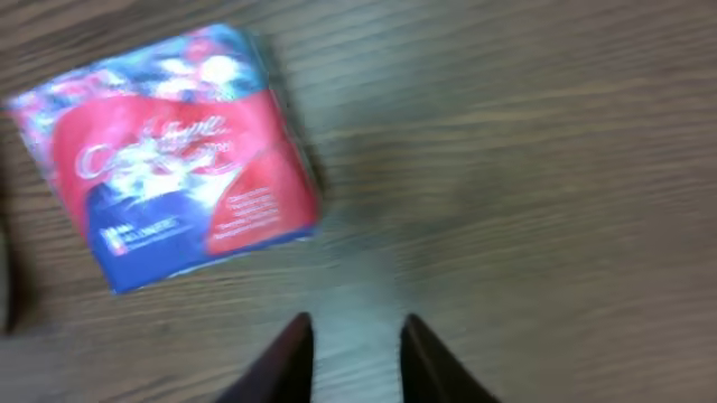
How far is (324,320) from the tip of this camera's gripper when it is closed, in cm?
19.0

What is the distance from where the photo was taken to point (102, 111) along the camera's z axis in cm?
18.4

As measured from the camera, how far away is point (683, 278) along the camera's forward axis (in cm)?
26.9

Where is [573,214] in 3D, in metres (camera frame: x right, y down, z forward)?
(0.155, 0.010, 0.258)

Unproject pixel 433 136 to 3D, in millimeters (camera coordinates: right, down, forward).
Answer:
(52, -43, 244)

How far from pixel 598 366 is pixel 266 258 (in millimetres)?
274

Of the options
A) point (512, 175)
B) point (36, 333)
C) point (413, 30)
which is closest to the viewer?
point (413, 30)

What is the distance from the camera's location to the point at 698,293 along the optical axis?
0.272m

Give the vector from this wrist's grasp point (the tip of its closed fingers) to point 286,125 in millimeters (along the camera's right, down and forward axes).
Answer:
(-37, -75, 102)

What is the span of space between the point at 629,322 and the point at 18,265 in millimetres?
459

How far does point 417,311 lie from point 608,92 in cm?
20.1

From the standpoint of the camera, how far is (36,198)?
25.2cm

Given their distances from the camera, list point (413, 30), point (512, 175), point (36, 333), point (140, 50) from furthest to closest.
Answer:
point (36, 333) > point (512, 175) > point (413, 30) > point (140, 50)

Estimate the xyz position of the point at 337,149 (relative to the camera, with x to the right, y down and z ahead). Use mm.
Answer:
(-12, -34, 246)

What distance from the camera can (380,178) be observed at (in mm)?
251

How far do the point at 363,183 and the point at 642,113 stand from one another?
193 millimetres

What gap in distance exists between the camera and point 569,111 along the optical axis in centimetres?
24.2

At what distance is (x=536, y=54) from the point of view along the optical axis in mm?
233

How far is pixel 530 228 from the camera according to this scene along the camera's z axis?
260 mm

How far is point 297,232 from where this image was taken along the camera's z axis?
0.654ft

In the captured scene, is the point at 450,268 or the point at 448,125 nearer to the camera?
the point at 448,125

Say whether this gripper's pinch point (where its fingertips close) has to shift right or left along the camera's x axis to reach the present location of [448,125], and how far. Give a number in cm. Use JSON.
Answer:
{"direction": "right", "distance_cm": 6.3}

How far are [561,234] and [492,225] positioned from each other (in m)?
0.052

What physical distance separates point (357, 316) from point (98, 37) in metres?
0.257

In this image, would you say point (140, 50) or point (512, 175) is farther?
point (512, 175)

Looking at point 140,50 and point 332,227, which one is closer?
point 140,50

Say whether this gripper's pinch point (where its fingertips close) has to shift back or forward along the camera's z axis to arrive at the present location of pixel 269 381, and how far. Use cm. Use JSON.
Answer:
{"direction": "back", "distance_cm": 3.4}
